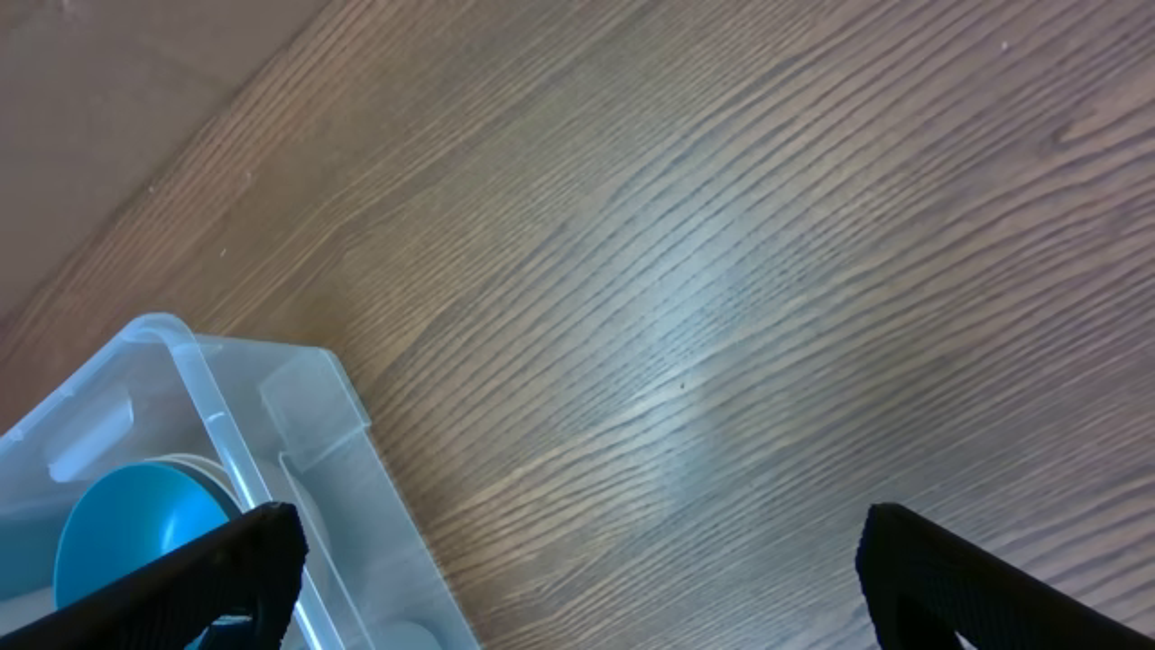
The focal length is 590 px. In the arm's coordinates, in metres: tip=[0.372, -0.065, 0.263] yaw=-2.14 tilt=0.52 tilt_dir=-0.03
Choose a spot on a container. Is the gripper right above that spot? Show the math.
Container: at (147, 405)
Spot straight below the gripper: (700, 387)
Offset right in the image ~ -0.340 m
Offset up in the image ~ -0.016 m
Image right, in the arm's axes = (cos(yaw), sin(yaw)) = (cos(-2.14), sin(-2.14)) = (-0.539, -0.842)
Image up, in the arm's axes = (-sin(yaw), cos(yaw)) = (0.842, -0.539)
Move = offset right * image right + offset up * image up = -0.340 * (-0.539, -0.842) + (-0.016) * (0.842, -0.539) = (0.170, 0.295) m
Goal = tip + move = (0.372, -0.065) + (0.170, 0.295) = (0.542, 0.230) m
Length of the move = sqrt(0.170**2 + 0.295**2) = 0.340 m
Lined up (within 0.02 m)? 0.340 >= 0.02, so no
